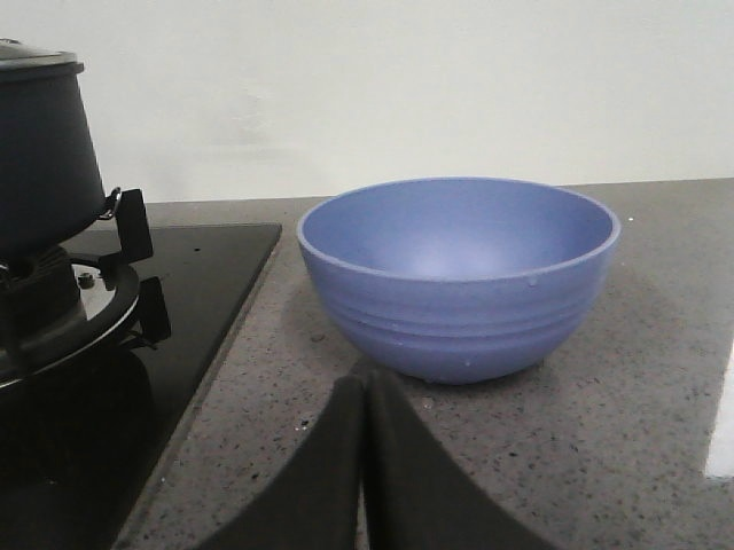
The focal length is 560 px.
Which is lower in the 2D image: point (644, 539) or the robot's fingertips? Point (644, 539)
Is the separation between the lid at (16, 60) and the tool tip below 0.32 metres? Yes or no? Yes
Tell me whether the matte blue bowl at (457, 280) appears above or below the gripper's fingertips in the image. Above
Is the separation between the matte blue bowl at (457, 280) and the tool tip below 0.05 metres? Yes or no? No
